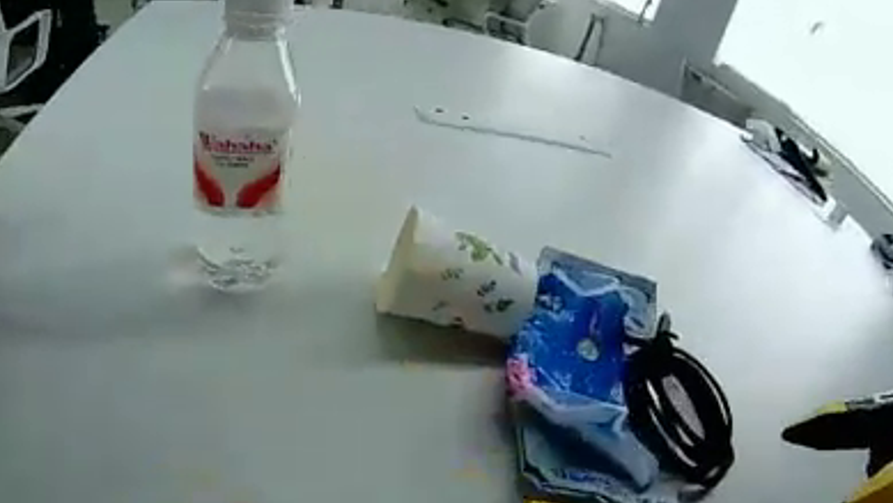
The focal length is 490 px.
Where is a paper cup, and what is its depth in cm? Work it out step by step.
Pixel: (451, 279)
Opposite edges: (443, 325), (478, 237)
Size in the image = √((478 - 443)² + (325 - 237)²) = 95 px
Actual size ≈ 5.3 cm
Depth = focal length · actual size / size in the image = 490 · 5.3 / 95 = 27.3 cm
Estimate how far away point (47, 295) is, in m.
0.247
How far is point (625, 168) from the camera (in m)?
0.604
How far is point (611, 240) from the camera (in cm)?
44.1
